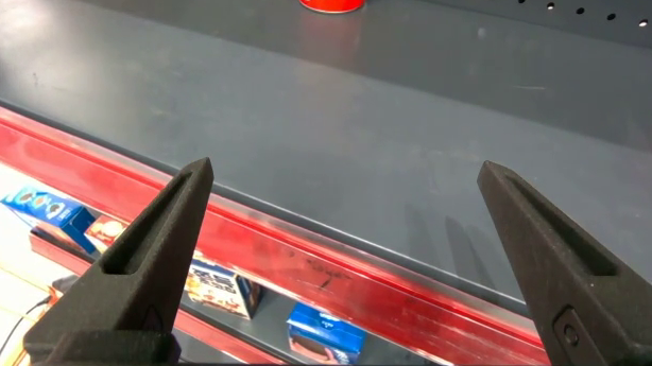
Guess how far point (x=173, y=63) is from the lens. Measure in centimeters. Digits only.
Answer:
25.0
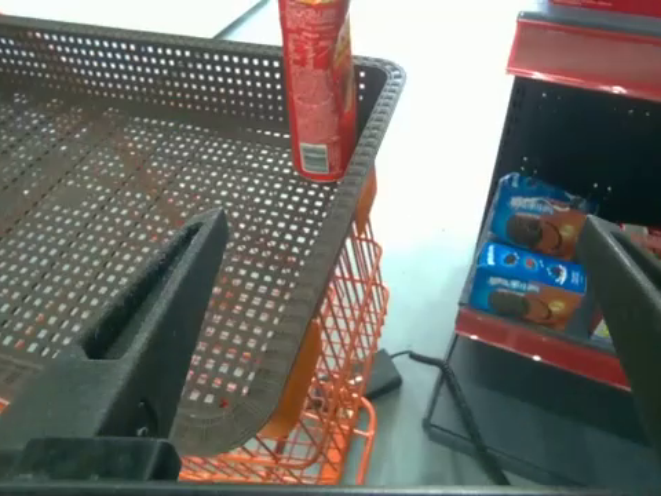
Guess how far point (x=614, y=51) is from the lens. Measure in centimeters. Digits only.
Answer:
31.2
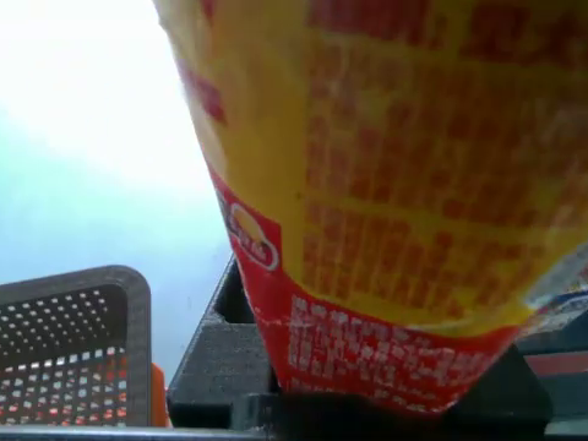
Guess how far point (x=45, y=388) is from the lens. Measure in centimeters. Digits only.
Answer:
34.4
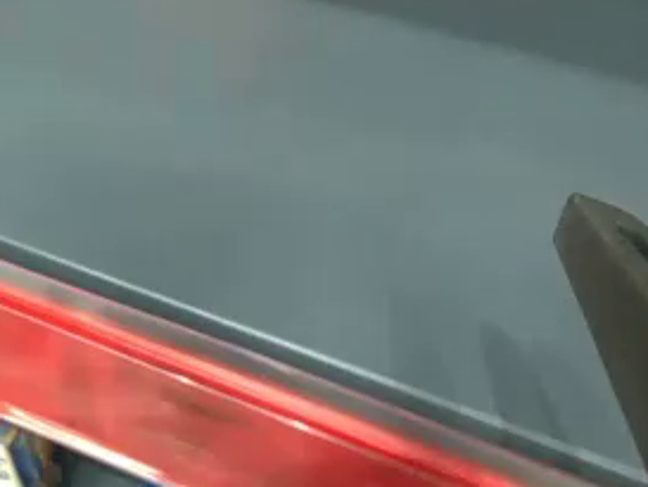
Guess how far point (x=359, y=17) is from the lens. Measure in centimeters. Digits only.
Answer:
24.8
